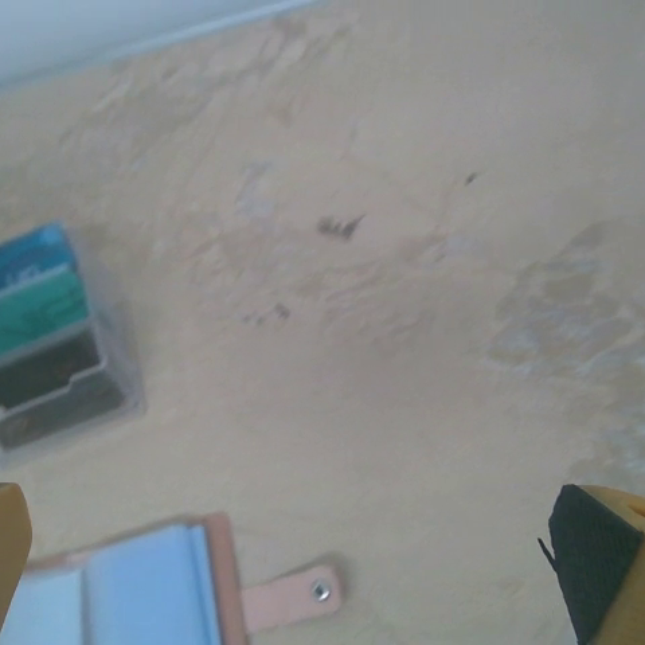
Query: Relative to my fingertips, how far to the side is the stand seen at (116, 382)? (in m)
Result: 0.112 m left, roughly.
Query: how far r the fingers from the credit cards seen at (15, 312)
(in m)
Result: 0.303 m from the fingertips.
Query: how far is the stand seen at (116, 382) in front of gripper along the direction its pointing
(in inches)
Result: The stand seen at (116, 382): 8.3 in.
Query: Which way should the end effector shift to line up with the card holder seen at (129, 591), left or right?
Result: Left for the card holder seen at (129, 591).
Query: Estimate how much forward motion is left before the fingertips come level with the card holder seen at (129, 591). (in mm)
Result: The card holder seen at (129, 591): 120 mm.
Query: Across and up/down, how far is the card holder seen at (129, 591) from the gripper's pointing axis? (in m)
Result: Move 0.088 m left and 0.190 m down.
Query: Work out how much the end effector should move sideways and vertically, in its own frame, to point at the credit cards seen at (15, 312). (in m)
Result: Go 0.178 m left and 0.076 m down.
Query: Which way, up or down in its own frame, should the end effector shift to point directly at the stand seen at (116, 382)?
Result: Shift down.
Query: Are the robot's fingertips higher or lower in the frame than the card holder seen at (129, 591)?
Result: The robot's fingertips are higher in the frame.
